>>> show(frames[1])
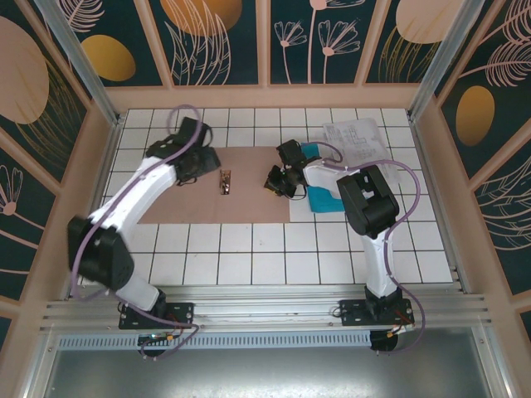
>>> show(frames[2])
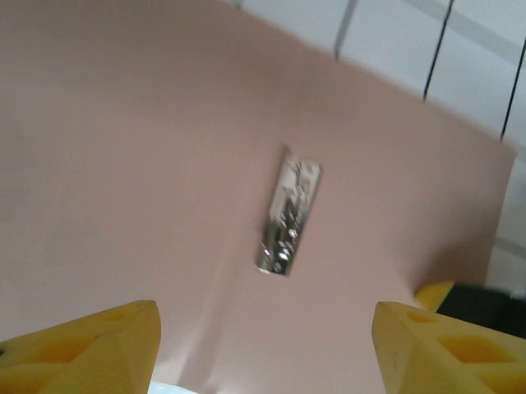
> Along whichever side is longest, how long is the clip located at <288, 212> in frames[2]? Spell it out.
ten centimetres
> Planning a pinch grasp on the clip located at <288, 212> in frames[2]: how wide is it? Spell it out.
three centimetres
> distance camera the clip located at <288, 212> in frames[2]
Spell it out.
twenty-eight centimetres
